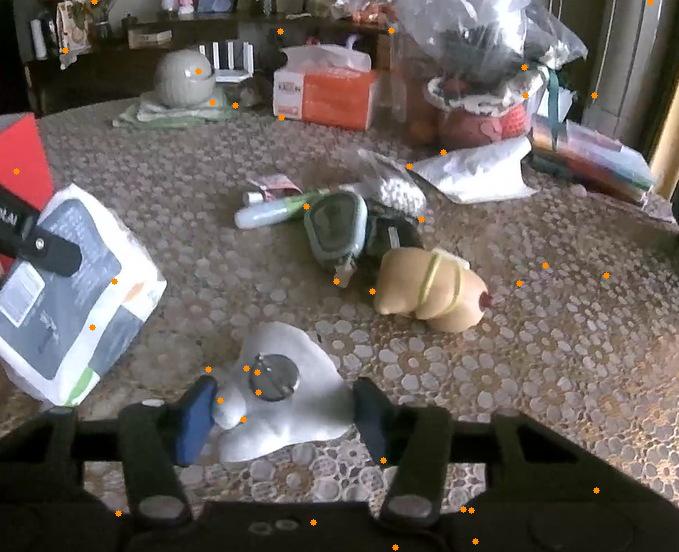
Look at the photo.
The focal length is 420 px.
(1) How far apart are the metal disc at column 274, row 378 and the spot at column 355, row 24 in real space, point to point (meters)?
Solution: 1.673 metres
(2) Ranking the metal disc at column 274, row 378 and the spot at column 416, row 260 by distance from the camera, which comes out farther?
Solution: the spot at column 416, row 260
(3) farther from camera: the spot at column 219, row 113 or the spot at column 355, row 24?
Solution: the spot at column 355, row 24
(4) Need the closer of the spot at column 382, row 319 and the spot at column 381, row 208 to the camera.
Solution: the spot at column 382, row 319
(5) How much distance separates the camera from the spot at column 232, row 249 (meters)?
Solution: 0.325 metres
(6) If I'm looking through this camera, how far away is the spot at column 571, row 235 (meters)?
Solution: 0.399 metres
